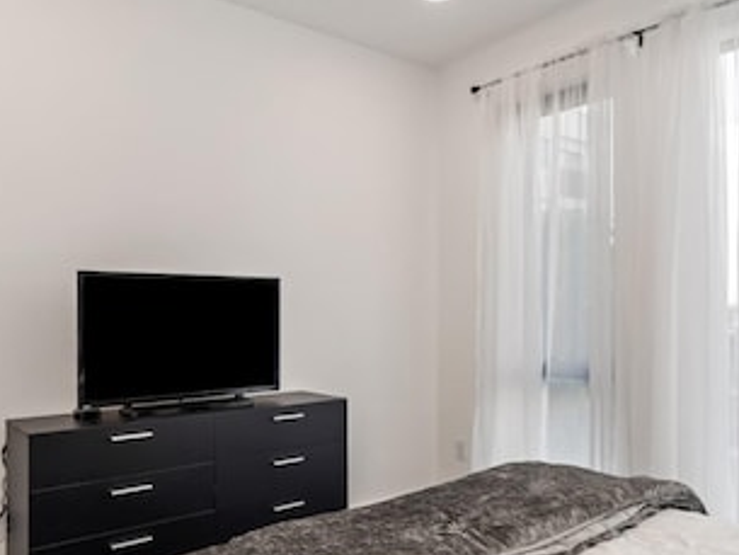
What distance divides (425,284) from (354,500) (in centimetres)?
138

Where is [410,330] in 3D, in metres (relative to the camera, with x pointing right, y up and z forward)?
(0.26, -0.34, 4.11)

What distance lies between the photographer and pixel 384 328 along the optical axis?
398cm

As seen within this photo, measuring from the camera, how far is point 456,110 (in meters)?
4.15

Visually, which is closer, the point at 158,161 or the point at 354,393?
the point at 158,161

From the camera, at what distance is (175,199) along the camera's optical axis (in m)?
3.19

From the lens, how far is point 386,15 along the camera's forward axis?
356 cm

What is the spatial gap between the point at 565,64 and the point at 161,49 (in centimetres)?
197

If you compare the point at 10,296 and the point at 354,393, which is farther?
the point at 354,393

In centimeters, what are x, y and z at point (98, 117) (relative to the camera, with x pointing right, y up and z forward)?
(-118, 69, 298)

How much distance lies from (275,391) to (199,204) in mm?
984

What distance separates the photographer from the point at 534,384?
11.4ft

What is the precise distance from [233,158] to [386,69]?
3.98 ft

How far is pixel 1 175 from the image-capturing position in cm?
272

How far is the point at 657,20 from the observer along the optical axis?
3.05 m

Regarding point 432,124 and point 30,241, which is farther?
point 432,124

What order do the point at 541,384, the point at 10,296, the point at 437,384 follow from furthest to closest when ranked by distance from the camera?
the point at 437,384
the point at 541,384
the point at 10,296

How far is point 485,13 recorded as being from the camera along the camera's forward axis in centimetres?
352

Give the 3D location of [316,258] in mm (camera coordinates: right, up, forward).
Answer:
(-292, 95, 3701)

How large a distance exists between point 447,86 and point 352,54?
2.21ft

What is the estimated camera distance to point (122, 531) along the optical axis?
8.05 ft

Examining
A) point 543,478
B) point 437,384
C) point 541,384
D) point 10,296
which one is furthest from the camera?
point 437,384

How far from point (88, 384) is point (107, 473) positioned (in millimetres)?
378
